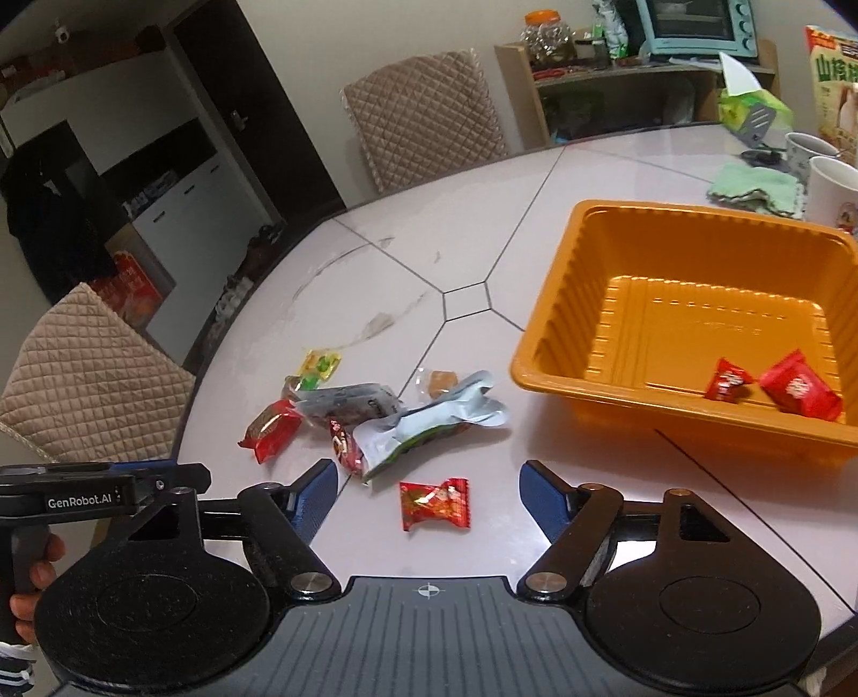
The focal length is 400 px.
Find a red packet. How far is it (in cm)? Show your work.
Location: (424, 502)
Edge pixels: (401, 506), (468, 502)
Span in pixels = √((468 − 401)² + (506 − 502)²) = 67 px
Actual span ≈ 4.3 cm
Distance from the camera = focal length × actual span ÷ span in pixels = 400 × 4.3 ÷ 67 = 25.7 cm
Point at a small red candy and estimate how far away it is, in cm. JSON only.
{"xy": [728, 383], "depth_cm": 20.6}
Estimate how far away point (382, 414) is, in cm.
29.8
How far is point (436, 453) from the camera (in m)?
0.284
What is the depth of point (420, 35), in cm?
99.2
